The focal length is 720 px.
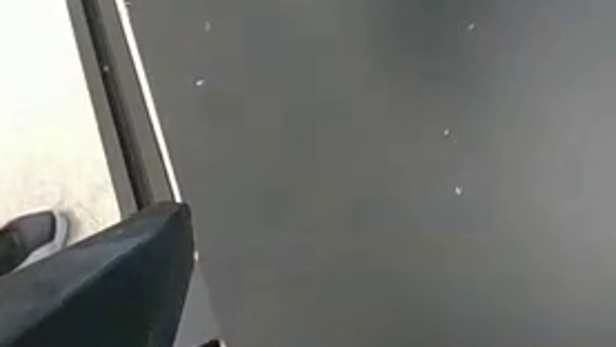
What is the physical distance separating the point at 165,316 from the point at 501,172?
0.138 metres

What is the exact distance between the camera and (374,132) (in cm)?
23.2

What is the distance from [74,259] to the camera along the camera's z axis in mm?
87

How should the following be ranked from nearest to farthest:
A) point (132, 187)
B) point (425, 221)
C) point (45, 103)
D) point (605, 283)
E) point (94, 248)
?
point (94, 248)
point (605, 283)
point (425, 221)
point (132, 187)
point (45, 103)

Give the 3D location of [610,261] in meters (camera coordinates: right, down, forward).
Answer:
(0.085, 0.025, 0.195)

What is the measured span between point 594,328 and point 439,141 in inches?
2.79

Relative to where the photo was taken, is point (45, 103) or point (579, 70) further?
point (45, 103)

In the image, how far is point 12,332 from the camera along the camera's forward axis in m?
0.071

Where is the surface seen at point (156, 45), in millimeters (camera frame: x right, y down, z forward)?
(-56, -48, 272)

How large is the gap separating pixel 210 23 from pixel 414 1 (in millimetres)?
77

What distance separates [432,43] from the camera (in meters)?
0.233

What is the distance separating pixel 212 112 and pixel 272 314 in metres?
0.074

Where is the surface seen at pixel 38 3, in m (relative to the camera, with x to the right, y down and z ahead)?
(-0.542, -0.349, 1.499)

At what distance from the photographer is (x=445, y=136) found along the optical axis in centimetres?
22.3

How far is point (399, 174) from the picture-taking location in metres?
0.225

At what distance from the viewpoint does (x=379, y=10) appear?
0.243m

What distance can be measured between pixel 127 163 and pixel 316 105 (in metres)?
0.074

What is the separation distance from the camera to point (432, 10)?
0.774ft

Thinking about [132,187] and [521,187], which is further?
[132,187]

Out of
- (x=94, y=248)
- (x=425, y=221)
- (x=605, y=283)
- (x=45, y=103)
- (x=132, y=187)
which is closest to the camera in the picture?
(x=94, y=248)

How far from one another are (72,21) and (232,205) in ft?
0.378

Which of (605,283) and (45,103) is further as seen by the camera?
(45,103)

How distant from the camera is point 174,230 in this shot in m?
0.103
